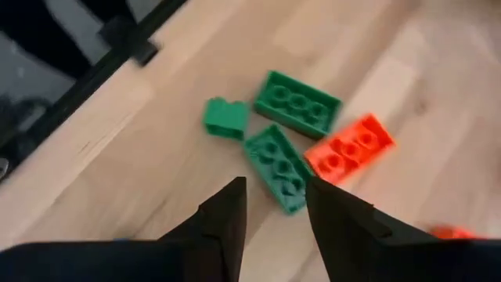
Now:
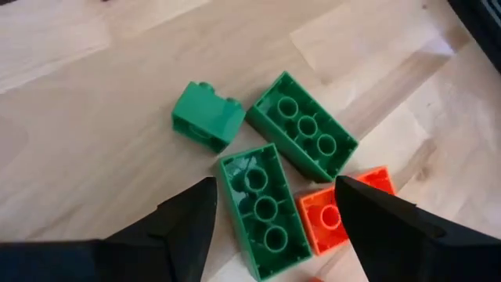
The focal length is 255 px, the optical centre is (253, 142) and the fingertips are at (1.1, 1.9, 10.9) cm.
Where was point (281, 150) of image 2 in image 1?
[284, 124]
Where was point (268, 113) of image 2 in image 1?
[266, 102]
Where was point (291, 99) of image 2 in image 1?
[281, 86]
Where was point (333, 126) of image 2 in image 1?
[319, 95]
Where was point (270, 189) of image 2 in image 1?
[282, 153]
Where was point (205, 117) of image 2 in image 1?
[225, 119]
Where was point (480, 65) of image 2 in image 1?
out of view
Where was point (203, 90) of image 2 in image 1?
[219, 102]
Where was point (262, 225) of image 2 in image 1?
[284, 179]
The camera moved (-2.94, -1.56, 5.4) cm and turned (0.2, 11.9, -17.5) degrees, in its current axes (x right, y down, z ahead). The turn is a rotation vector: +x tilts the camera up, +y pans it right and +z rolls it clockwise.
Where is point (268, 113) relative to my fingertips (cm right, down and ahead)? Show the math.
Same point in image 1: (266, 102)
Lens distortion: small
With the camera's turn undone = (266, 102) rotated by (-0.2, -11.9, 17.5) degrees = (225, 100)
Parallax in x = 225 - 268 = -43 px
Pixels from centre = 225 - 253 = -28 px
Depth = (focal length * move right - pixels from centre * move ahead) / parallax = (255 * (-2.94) - (-28) * 5.4) / (-43) = (-749.7 - (-151.2)) / (-43) = -598.5 / (-43) = 13.9 cm
Right of the camera = (x - centre x) * depth / focal length = (268 - 253) * 13.9 / 255 = 0.8 cm
Down from the camera = (y - centre y) * depth / focal length = (113 - 142) * 13.9 / 255 = -1.6 cm
From the fingertips = (right, down, depth) - fingertips = (0.8, -1.6, 13.9) - (1.1, 1.9, 10.9) = (-0.3, -3.5, 3.0) cm
Between the fingers? no
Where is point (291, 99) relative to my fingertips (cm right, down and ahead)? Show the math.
Same point in image 1: (281, 86)
Lens distortion: small
With the camera's turn undone = (281, 86) rotated by (-0.2, -11.9, 17.5) degrees = (244, 90)
Parallax in x = 244 - 291 = -47 px
Pixels from centre = 244 - 253 = -9 px
Depth = (focal length * move right - pixels from centre * move ahead) / parallax = (255 * (-2.94) - (-9) * 5.4) / (-47) = (-749.7 - (-48.6)) / (-47) = -701.1 / (-47) = 14.9 cm
Right of the camera = (x - centre x) * depth / focal length = (291 - 253) * 14.9 / 255 = 2.2 cm
Down from the camera = (y - centre y) * depth / focal length = (99 - 142) * 14.9 / 255 = -2.5 cm
From the fingertips = (right, down, depth) - fingertips = (2.2, -2.5, 14.9) - (1.1, 1.9, 10.9) = (1.1, -4.4, 4.0) cm
Between the fingers? no
